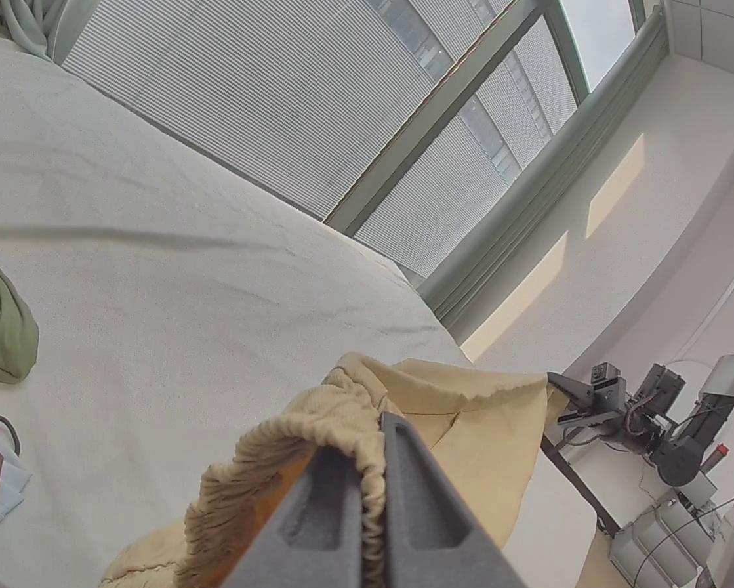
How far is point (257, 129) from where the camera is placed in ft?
3.837

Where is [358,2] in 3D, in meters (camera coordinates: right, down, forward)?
(-0.031, -1.077, 0.986)

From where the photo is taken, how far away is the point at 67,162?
45.2cm

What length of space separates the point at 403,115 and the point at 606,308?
1571 millimetres

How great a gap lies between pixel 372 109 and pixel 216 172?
2.435 ft

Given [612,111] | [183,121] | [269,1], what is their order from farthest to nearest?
[612,111]
[183,121]
[269,1]

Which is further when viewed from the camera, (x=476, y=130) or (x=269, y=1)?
(x=476, y=130)

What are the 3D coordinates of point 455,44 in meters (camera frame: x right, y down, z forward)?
(0.416, -1.130, 1.272)

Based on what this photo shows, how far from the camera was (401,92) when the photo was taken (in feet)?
4.391

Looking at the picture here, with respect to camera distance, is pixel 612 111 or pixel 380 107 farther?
pixel 612 111

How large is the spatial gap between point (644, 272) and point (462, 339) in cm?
121.6

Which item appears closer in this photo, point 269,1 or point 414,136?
point 269,1

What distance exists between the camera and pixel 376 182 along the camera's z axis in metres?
1.494

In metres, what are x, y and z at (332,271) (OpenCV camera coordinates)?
(-0.105, -0.068, 1.046)

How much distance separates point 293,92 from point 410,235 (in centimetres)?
95.1

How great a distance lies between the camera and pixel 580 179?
6.451 feet

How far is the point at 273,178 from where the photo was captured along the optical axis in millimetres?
1339

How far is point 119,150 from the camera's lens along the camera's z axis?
617mm

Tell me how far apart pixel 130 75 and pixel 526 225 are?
2139 millimetres

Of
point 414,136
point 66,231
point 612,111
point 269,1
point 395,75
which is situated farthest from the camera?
point 612,111

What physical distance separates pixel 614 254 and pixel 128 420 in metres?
2.291

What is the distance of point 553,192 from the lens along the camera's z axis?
6.269 feet

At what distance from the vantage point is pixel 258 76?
1032 millimetres
